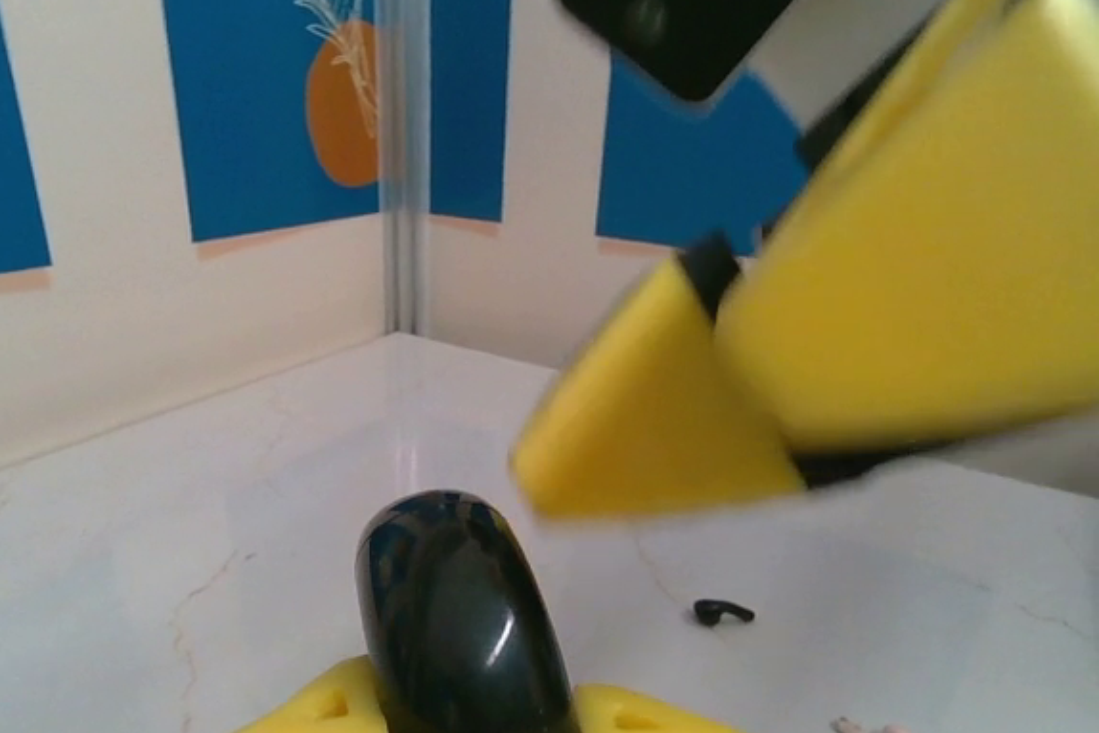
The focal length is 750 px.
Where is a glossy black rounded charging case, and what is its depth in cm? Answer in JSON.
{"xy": [475, 691], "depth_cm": 7.3}
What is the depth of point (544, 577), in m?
0.437
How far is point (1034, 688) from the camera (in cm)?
36.2
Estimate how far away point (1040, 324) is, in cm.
6.1
